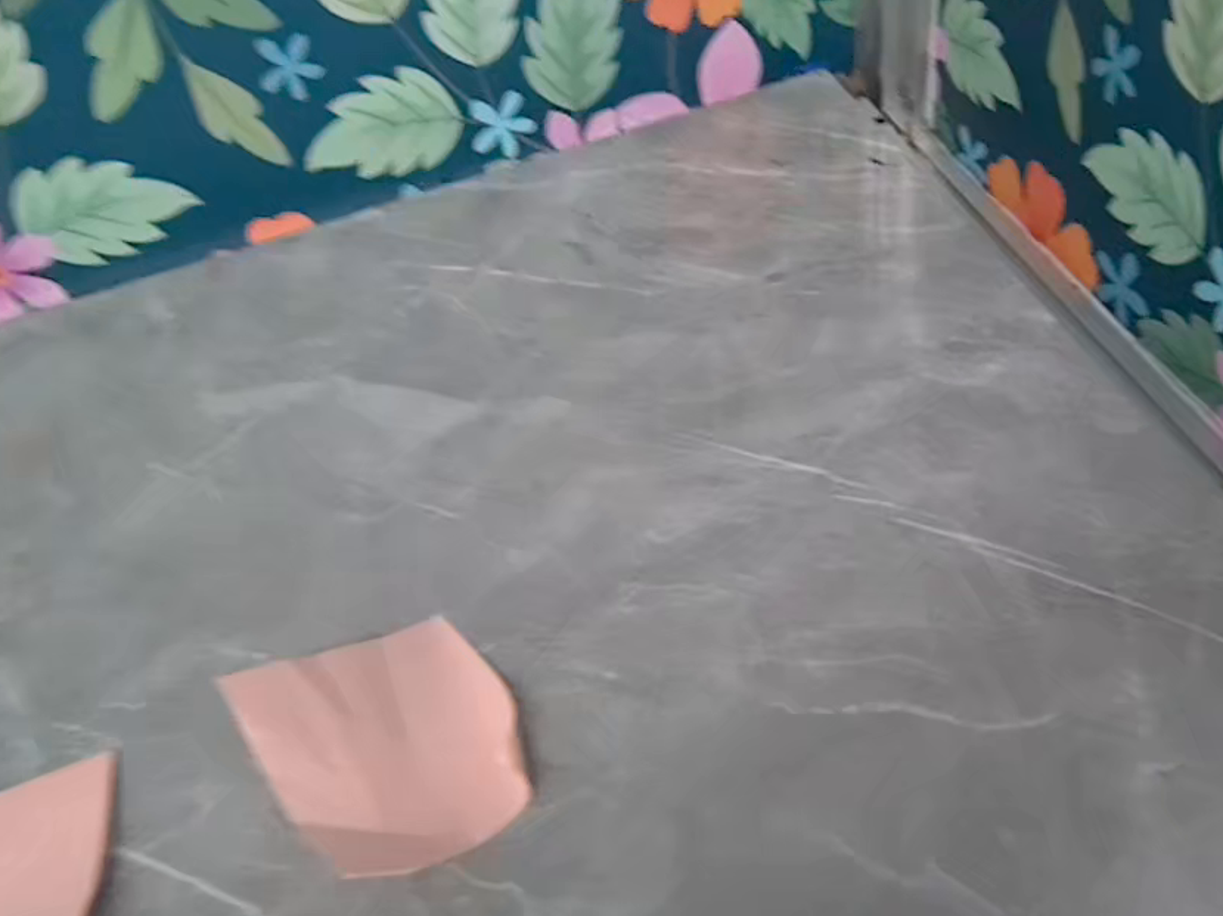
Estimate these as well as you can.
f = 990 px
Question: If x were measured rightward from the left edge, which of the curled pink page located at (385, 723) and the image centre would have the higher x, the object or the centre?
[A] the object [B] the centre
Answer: B

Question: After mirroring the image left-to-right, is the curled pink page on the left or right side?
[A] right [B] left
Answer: A

